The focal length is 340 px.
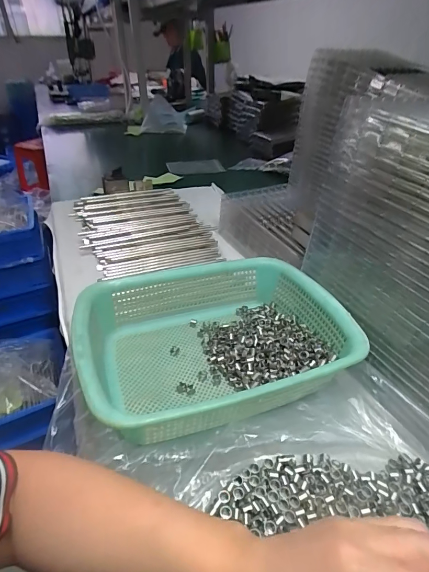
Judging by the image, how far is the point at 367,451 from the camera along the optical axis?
0.343 meters

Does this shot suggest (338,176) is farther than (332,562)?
Yes

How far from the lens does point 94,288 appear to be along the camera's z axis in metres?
0.424

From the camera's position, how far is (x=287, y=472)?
319mm

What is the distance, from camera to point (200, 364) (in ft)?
1.392

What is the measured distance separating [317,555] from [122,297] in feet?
1.082

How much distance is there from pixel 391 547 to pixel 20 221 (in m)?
1.181

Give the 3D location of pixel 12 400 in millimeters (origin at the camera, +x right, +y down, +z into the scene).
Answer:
(-522, 295, 888)

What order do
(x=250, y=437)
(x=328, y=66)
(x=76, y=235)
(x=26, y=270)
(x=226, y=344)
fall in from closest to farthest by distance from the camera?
(x=250, y=437) < (x=226, y=344) < (x=328, y=66) < (x=76, y=235) < (x=26, y=270)

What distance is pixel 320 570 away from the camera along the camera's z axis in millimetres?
178

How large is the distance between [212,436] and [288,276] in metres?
0.243

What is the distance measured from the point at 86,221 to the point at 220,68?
114.5cm

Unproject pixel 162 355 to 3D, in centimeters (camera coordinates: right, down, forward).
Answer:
(-6.7, 8.9, 44.1)

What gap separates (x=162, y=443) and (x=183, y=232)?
0.448 metres

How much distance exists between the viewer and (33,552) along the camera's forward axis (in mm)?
246

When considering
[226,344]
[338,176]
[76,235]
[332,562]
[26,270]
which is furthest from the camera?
[26,270]

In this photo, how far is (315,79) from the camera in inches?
25.02

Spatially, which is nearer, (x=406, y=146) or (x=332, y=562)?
(x=332, y=562)

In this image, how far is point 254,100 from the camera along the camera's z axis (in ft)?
4.031

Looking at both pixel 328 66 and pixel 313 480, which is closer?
pixel 313 480

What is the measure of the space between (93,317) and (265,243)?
32.0cm

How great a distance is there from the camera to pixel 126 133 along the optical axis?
4.990 ft

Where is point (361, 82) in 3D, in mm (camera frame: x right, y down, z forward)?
(226, -313, 529)
